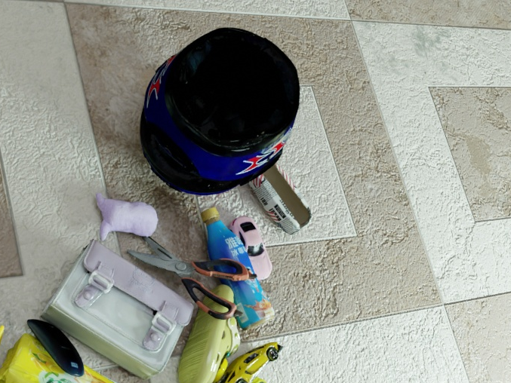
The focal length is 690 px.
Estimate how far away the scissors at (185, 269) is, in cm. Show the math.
Opposite edges: (145, 242), (261, 317)
Actual span across the view ≈ 22.6 cm
Span in the image = √((261 - 145)² + (317 - 242)²) = 138 px
Distance from the camera = focal length × actual span / span in the image = 690 × 22.6 / 138 = 113.0 cm
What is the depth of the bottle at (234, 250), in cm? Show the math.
Opposite edges: (205, 209), (258, 326)
Actual span across the view ≈ 22.1 cm
Span in the image = √((258 - 205)² + (326 - 209)²) = 128 px
Distance from the camera = focal length × actual span / span in the image = 690 × 22.1 / 128 = 119.1 cm
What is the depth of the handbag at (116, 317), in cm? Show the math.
Opposite edges: (63, 279), (173, 350)
Actual span across the view ≈ 20.4 cm
Span in the image = √((173 - 63)² + (350 - 279)²) = 131 px
Distance from the camera = focal length × actual span / span in the image = 690 × 20.4 / 131 = 107.5 cm
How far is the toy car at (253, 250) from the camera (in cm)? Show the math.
Opposite edges: (237, 217), (269, 275)
Actual span across the view ≈ 11.9 cm
Span in the image = √((269 - 237)² + (275 - 217)²) = 66 px
Distance from the camera = focal length × actual span / span in the image = 690 × 11.9 / 66 = 124.4 cm
